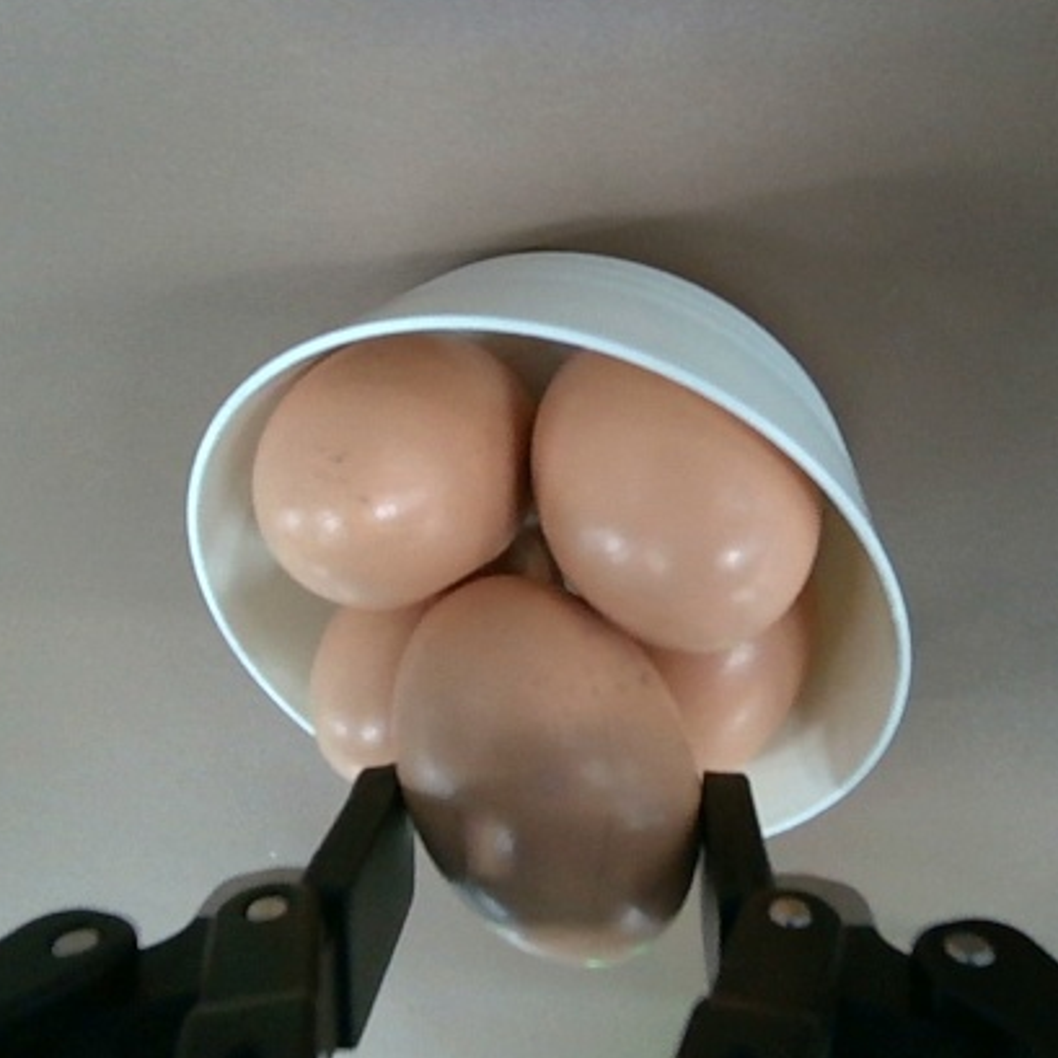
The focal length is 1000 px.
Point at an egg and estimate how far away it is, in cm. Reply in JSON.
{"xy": [544, 800], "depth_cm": 13.5}
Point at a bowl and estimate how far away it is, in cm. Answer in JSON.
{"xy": [826, 459], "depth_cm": 14.7}
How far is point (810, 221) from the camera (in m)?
0.16
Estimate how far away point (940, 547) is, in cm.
19.9
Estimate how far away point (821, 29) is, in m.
0.15
